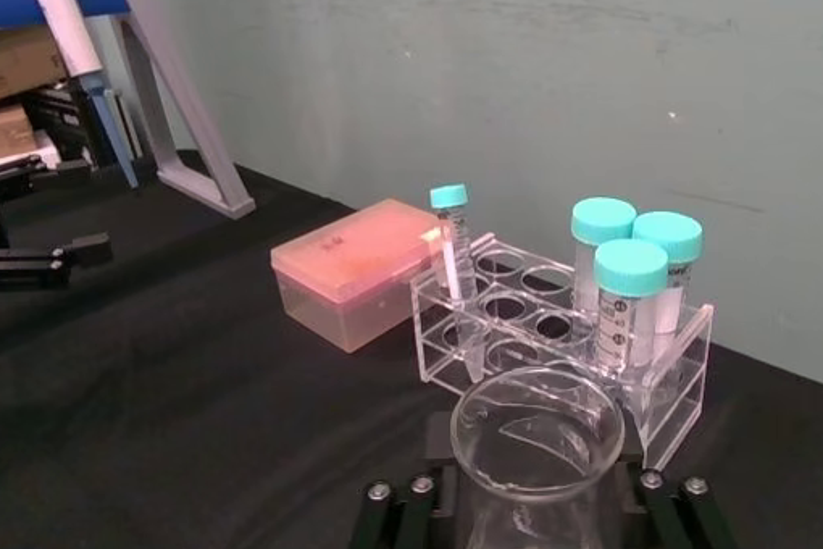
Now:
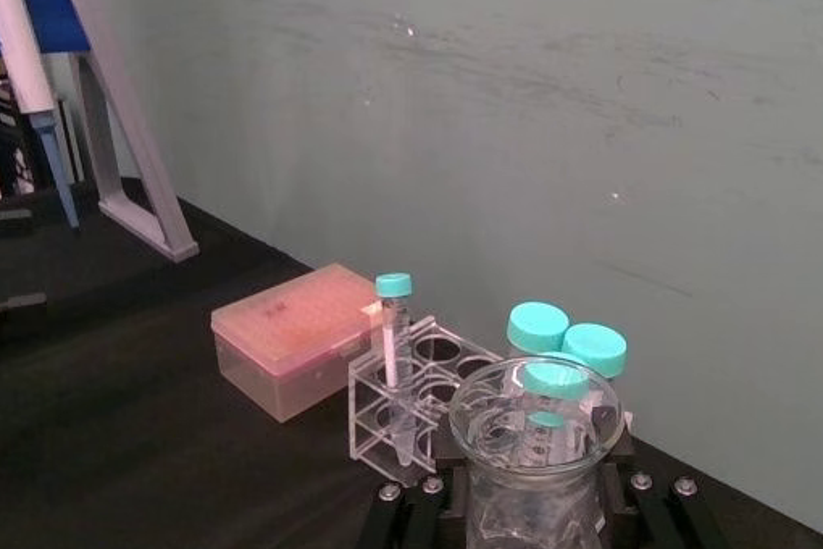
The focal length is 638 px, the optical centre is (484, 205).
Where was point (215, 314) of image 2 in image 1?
[274, 251]
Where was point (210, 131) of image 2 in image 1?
[258, 107]
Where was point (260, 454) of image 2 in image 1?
[331, 383]
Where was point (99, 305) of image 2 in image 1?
[165, 262]
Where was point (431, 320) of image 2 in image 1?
[491, 237]
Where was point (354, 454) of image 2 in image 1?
[424, 377]
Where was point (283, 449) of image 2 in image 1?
[353, 377]
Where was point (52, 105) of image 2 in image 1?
[100, 68]
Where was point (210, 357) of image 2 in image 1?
[275, 300]
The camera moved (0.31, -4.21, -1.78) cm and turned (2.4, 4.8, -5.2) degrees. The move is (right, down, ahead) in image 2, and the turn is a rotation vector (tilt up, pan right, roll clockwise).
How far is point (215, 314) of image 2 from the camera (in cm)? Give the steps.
Same point in image 1: (274, 251)
Lens distortion: small
Corrected for the turn = (274, 251) rotated by (-2.4, -4.8, 5.2) degrees = (207, 257)
Shift in y = 257 - 314 = -57 px
Pixels from centre = 257 - 205 = 52 px
Depth = (focal length × move down - pixels from centre × move ahead) / shift = (638 × (-4.21) - 52 × (-1.78)) / (-57) = (-2685.98 - (-92.56)) / (-57) = -2593.42 / (-57) = 45.5 cm
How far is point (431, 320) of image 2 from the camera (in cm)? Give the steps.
Same point in image 1: (491, 237)
Lens distortion: small
Corrected for the turn = (491, 237) rotated by (-2.4, -4.8, 5.2) degrees = (433, 262)
Shift in y = 262 - 320 = -58 px
Pixels from centre = 262 - 205 = 57 px
Depth = (focal length × move down - pixels from centre × move ahead) / shift = (638 × (-4.21) - 57 × (-1.78)) / (-58) = (-2685.98 - (-101.46)) / (-58) = -2584.52 / (-58) = 44.6 cm
